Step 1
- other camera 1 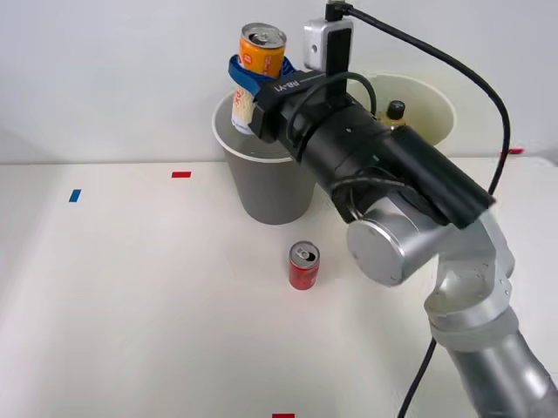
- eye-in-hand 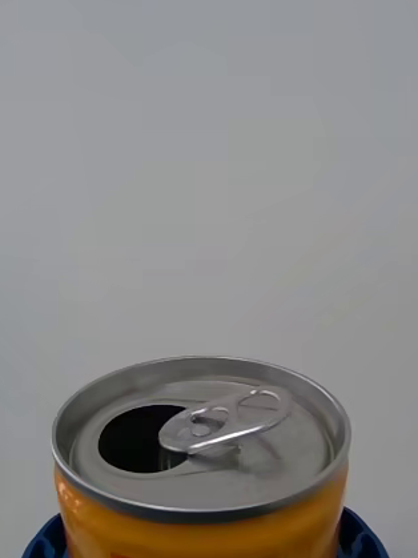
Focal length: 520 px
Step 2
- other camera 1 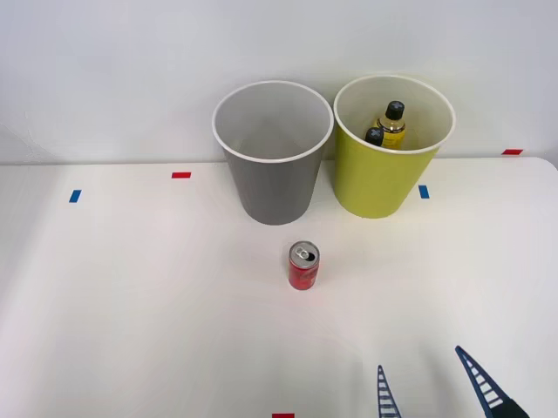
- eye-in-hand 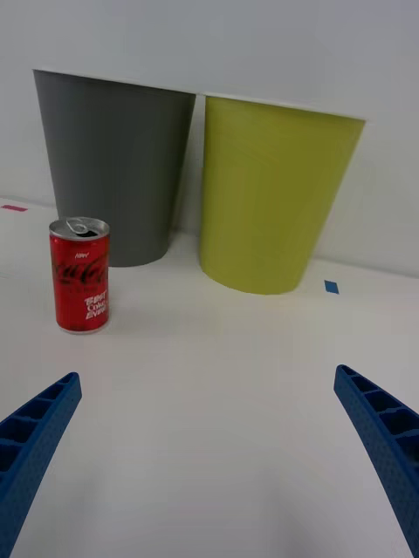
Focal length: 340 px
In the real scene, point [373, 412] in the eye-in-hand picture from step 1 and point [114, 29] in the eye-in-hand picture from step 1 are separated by 0.289 meters, point to point.
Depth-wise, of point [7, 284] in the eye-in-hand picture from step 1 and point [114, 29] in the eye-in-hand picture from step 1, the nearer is point [114, 29] in the eye-in-hand picture from step 1.
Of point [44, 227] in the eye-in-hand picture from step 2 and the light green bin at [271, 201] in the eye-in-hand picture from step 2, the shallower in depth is the light green bin at [271, 201] in the eye-in-hand picture from step 2.
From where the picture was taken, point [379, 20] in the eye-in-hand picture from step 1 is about 0.274 meters away.
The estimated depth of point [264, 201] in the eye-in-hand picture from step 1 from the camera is 0.319 meters.
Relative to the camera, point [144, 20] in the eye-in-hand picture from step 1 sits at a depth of 0.343 meters.
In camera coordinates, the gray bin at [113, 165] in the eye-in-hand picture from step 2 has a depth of 0.401 meters.
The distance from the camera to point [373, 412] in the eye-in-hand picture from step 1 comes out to 0.288 meters.
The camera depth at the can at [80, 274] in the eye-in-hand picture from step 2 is 0.306 meters.
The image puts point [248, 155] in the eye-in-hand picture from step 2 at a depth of 0.377 meters.
